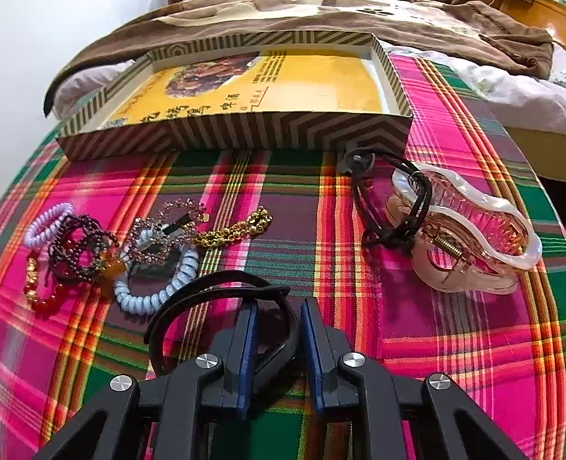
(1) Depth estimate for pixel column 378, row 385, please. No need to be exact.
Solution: 7 centimeters
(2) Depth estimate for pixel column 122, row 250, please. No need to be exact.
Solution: 16 centimeters
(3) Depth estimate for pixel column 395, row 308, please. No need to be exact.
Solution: 13 centimeters
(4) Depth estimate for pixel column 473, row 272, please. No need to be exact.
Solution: 11 centimeters
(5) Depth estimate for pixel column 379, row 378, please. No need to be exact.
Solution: 7 centimeters
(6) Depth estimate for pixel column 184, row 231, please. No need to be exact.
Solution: 15 centimeters
